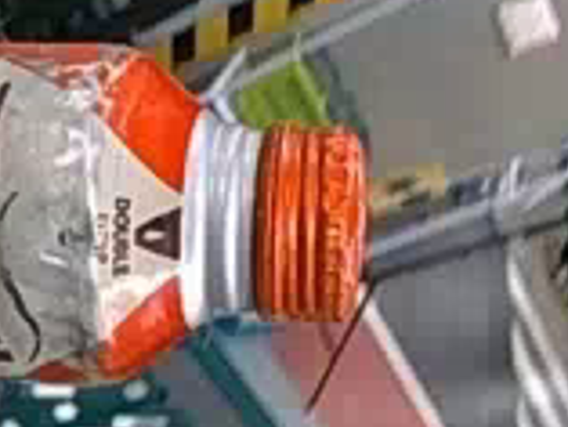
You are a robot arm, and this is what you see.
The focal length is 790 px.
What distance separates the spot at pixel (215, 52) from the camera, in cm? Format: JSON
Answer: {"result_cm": 216}
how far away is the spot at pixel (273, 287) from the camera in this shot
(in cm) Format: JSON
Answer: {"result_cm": 15}
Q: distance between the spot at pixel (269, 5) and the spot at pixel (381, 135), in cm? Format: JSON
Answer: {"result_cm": 48}
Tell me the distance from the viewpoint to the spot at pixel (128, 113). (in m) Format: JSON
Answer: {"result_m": 0.14}
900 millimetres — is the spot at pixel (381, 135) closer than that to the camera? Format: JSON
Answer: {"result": false}
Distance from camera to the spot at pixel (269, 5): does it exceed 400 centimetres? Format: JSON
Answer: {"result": false}
